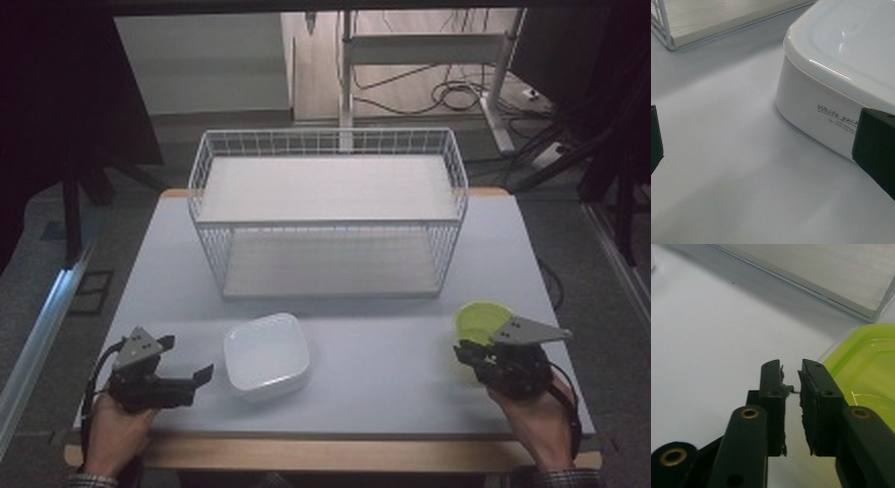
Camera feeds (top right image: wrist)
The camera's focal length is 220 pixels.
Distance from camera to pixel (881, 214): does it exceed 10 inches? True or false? false
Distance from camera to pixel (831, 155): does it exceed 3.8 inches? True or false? true
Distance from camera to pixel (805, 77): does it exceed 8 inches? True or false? false
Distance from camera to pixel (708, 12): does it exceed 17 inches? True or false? false
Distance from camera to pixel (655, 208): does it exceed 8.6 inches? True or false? false
